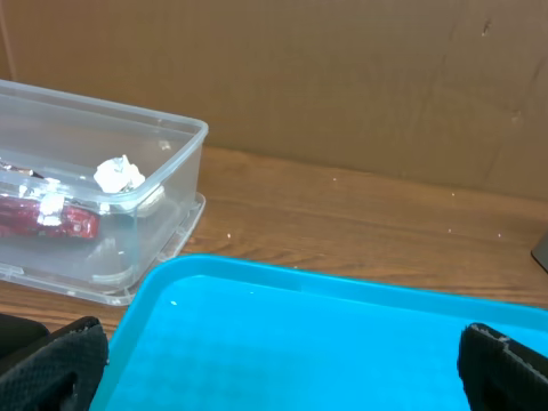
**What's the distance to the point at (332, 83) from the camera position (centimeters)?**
55.9

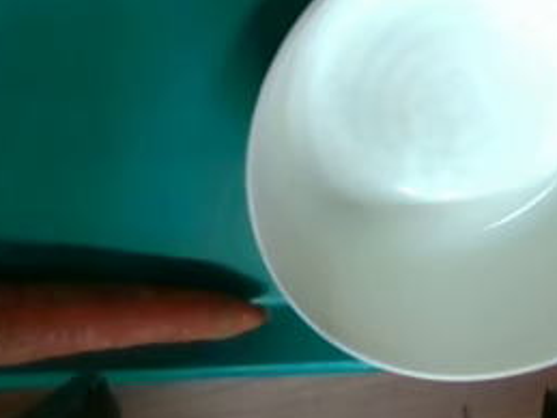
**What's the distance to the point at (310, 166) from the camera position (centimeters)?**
18.5

